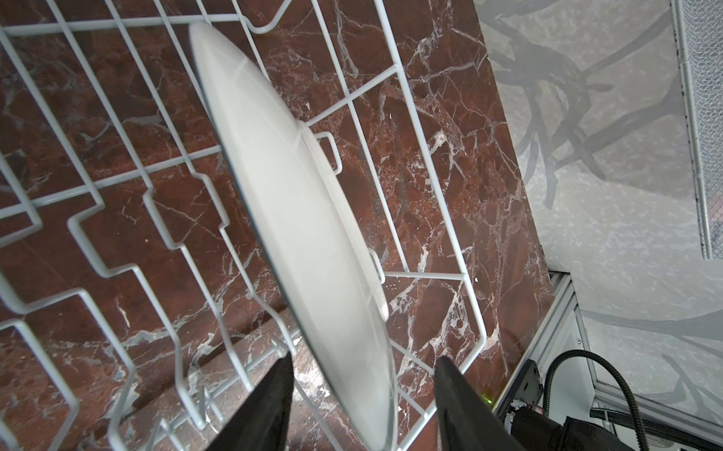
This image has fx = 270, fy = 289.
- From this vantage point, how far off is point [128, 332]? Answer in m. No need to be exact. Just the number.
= 0.18
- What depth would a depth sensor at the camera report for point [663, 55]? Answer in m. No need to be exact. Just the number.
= 0.35
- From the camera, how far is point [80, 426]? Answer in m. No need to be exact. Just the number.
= 0.17
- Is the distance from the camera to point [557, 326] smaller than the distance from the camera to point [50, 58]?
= no
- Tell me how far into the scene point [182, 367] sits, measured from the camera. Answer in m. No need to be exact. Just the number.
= 0.20
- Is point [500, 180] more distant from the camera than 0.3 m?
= yes
